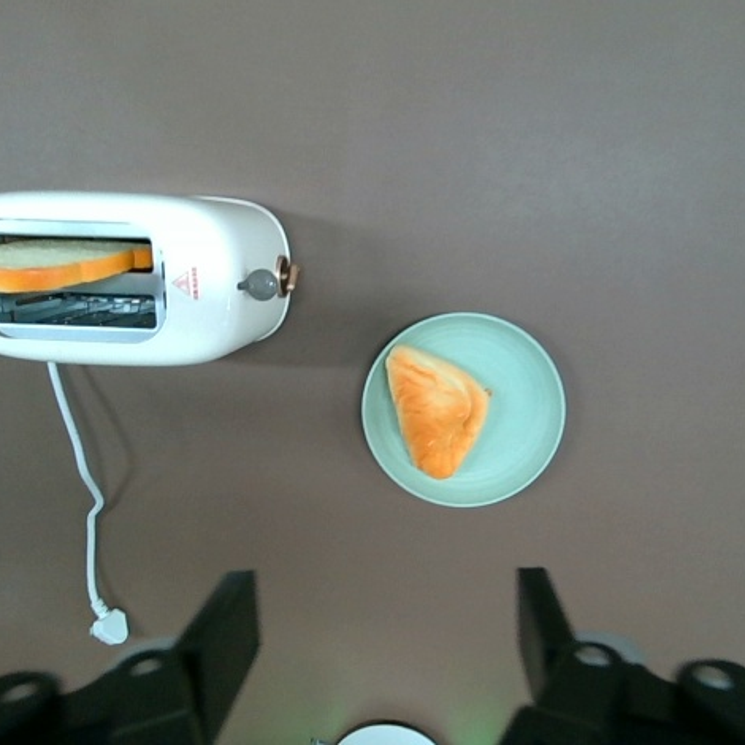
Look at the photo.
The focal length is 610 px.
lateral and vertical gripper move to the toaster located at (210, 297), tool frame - left by 15.5 centimetres, then up by 6.6 centimetres
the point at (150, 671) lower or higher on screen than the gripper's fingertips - lower
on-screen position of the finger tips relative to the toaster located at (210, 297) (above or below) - below
